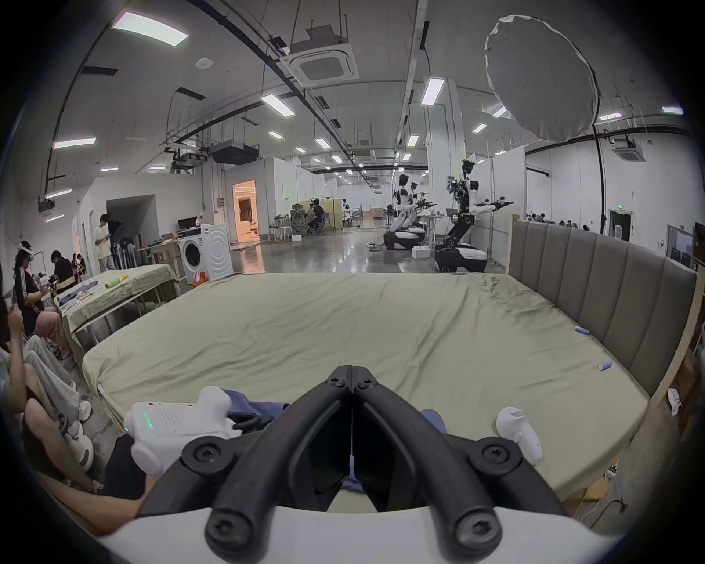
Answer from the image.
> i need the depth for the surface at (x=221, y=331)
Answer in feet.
approximately 2.1 ft
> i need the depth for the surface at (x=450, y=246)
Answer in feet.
approximately 8.3 ft
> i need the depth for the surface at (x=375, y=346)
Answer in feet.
approximately 1.8 ft
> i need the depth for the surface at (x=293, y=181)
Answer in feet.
approximately 24.4 ft
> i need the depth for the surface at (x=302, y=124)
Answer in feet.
approximately 21.4 ft
